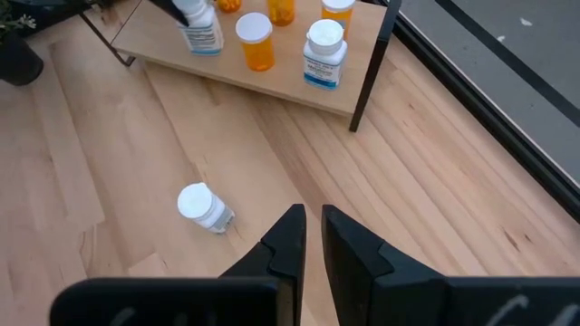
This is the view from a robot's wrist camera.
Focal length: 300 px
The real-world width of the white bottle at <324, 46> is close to 5.0 centimeters.
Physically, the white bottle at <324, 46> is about 8.5 centimeters in length.
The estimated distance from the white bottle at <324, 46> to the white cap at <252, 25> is 10.3 centimeters.
